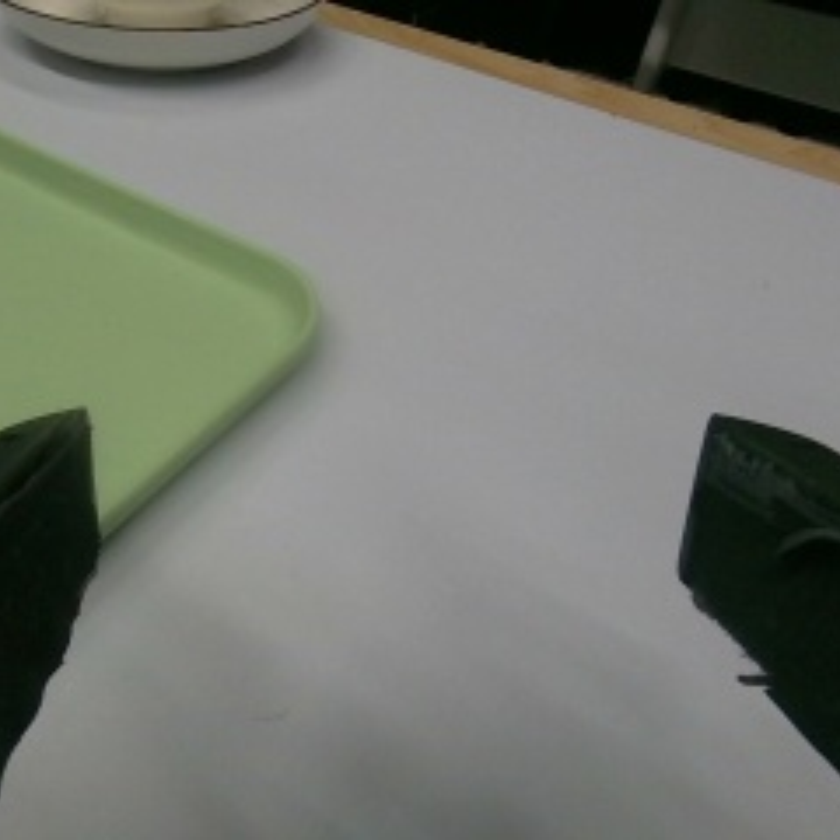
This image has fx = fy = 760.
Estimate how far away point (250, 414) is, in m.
0.218
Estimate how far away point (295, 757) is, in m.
0.151
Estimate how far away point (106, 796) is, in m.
0.144
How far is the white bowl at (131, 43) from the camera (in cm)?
36.3
